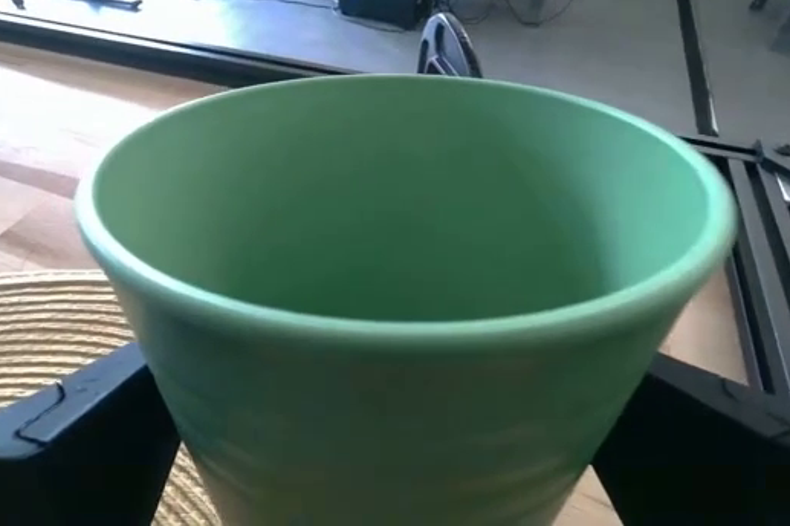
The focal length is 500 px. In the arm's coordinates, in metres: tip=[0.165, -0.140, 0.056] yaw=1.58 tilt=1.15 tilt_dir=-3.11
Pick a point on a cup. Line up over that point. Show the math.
Cup: at (402, 282)
Going straight down, the gripper lands at: (378, 483)
Gap right in the picture ≈ 0.006 m
Gap up in the picture ≈ 0.020 m
Picture right, in the arm's axes = (cos(yaw), sin(yaw)) = (cos(1.58), sin(1.58)) = (-0.009, 1.000)
Picture up, in the arm's axes = (-sin(yaw), cos(yaw)) = (-1.000, -0.009)
Move = gap right · picture right + gap up · picture up = 0.006 · (-0.009, 1.000) + 0.020 · (-1.000, -0.009) = (-0.020, 0.006) m
Goal = tip + move = (0.165, -0.140) + (-0.020, 0.006) = (0.145, -0.134) m
Length of the move = √((-0.020)² + 0.006²) = 0.021 m
Lined up before the move (within 0.02 m)? 0.021 ≥ 0.02, so no
